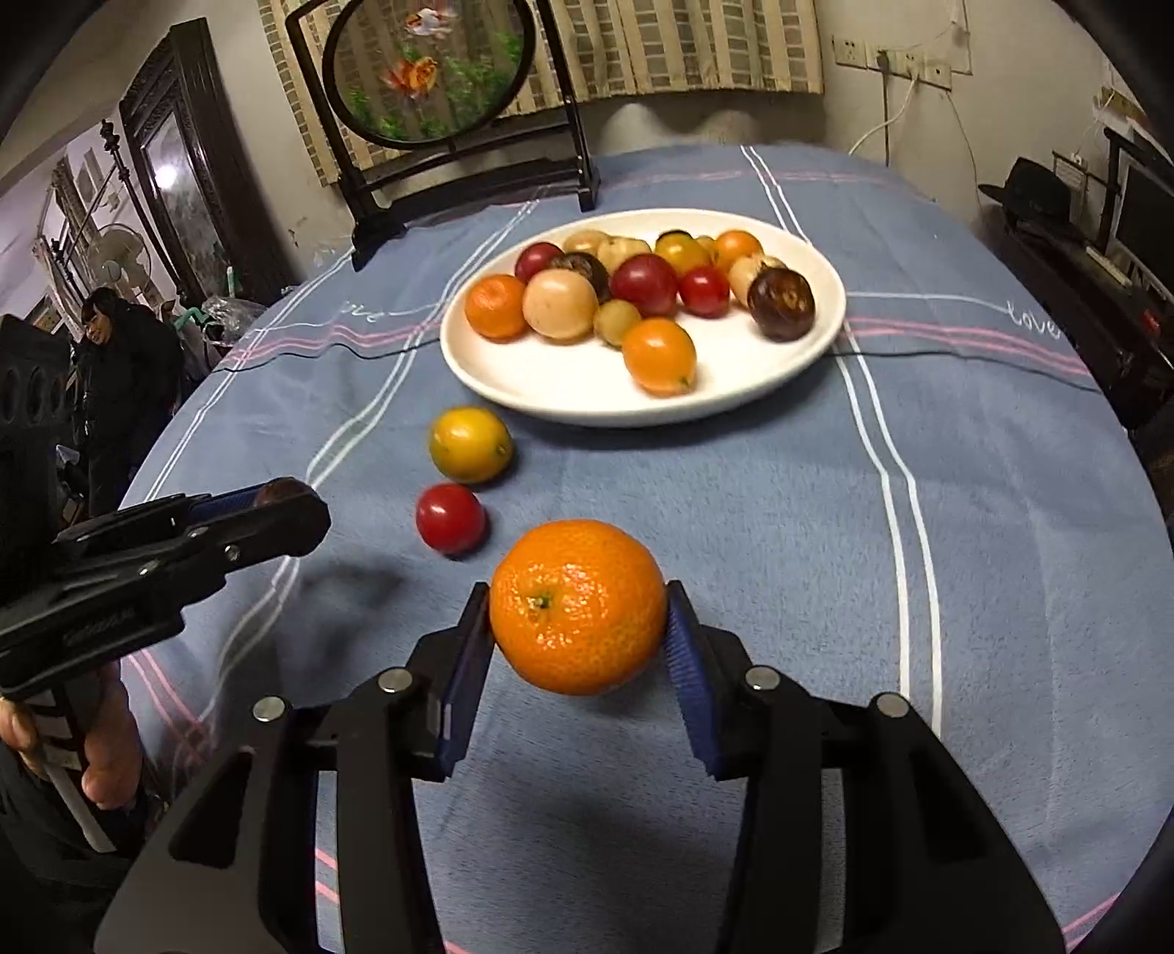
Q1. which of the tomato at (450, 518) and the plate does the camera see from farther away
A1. The plate

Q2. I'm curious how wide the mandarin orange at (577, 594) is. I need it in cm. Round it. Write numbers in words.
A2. Four centimetres

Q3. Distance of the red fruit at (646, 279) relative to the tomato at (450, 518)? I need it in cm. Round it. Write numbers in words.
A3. Eighteen centimetres

